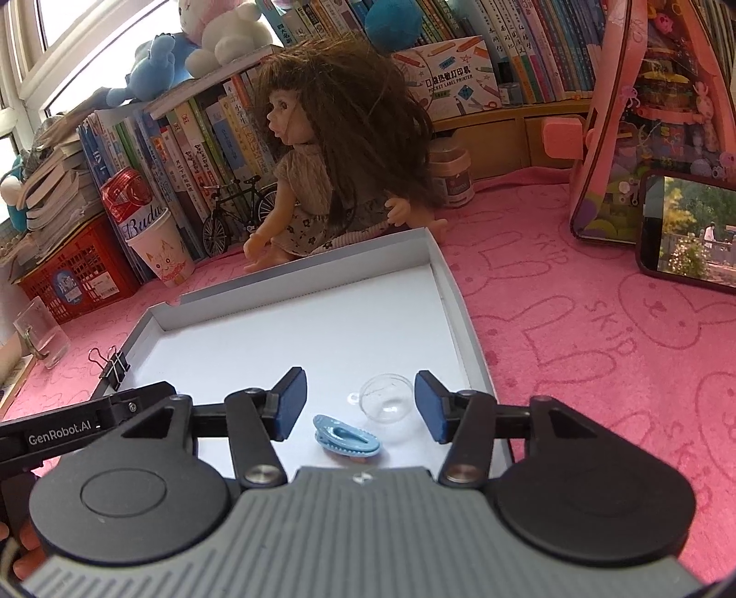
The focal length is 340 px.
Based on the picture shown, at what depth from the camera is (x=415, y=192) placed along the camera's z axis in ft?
1.02

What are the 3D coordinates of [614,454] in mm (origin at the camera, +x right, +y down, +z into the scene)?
(53, 34, 52)

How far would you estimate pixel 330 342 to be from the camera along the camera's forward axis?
242 millimetres

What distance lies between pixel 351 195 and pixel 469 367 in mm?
213

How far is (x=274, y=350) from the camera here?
25.2 centimetres

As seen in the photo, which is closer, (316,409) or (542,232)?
(316,409)

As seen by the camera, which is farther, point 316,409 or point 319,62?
point 319,62

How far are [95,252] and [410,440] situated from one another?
565mm

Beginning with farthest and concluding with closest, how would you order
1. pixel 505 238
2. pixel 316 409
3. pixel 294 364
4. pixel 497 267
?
pixel 505 238, pixel 497 267, pixel 294 364, pixel 316 409

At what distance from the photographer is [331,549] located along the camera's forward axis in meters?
0.04

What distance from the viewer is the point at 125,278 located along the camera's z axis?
47.0 cm

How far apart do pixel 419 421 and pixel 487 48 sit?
40.6cm

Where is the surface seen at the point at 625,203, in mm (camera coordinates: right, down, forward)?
(206, -71, 205)

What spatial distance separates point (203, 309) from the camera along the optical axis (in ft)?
1.02

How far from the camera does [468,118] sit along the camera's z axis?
0.35m

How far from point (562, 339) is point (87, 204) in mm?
612

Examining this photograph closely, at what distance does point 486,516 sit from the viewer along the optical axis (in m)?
0.04

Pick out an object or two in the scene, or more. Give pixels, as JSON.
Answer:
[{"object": "phone", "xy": [686, 230]}, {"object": "pink toy house", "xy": [644, 138]}]
